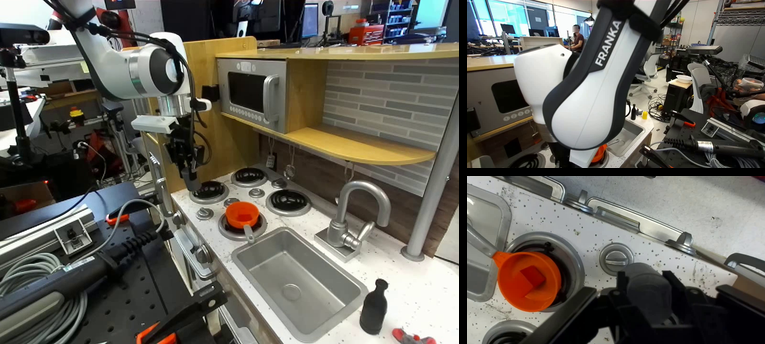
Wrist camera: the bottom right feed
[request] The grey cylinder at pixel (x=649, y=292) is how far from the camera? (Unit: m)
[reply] The grey cylinder at pixel (x=649, y=292) sits about 0.149 meters away.
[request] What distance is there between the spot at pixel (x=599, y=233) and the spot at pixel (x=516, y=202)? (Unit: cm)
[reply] Roughly 13.5 centimeters in a straight line.
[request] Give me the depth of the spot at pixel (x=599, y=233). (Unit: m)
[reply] It's about 0.294 meters away.
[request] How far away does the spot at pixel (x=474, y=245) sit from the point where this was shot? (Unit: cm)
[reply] It's roughly 25.1 centimeters from the lens.
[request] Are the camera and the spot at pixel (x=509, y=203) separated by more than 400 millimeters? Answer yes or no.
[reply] No.
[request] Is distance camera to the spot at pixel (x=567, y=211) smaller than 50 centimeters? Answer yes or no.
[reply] Yes.
